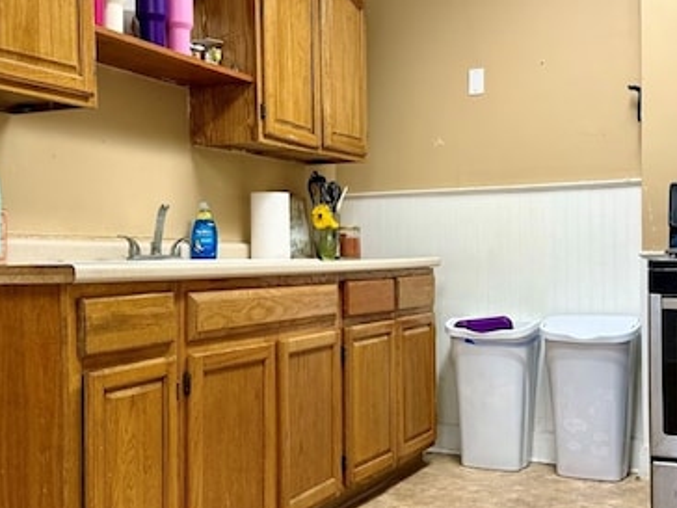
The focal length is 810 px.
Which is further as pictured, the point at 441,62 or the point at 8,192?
the point at 441,62

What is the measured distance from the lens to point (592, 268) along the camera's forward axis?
3461 mm

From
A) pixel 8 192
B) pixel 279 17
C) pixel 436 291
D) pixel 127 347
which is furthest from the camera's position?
pixel 436 291

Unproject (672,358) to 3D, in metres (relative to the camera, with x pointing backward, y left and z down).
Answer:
(-2.61, -1.12, 0.35)

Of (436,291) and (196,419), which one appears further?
(436,291)

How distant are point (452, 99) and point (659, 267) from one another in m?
1.51

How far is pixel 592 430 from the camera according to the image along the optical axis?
127 inches

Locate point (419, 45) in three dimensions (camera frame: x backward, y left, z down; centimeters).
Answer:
(-390, -39, -101)

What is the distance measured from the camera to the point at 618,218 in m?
3.40

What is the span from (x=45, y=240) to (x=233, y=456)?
0.87 m

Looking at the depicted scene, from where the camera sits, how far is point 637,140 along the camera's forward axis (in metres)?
3.37

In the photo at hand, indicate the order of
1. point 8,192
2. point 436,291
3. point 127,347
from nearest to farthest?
point 127,347 < point 8,192 < point 436,291

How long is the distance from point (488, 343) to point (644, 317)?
0.68m

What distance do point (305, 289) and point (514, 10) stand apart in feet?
6.01

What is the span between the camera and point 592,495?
305 cm

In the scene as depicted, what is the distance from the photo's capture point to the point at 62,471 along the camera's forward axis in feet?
6.05

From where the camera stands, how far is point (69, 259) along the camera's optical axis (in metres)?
2.60

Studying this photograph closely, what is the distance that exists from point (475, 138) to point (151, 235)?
160 centimetres

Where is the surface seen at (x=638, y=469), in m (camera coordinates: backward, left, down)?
(-3.31, -1.27, 0.91)

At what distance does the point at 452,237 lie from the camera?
3806 millimetres

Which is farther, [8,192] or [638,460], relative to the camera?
[638,460]

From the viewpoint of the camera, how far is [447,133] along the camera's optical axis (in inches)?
151

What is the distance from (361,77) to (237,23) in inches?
31.4
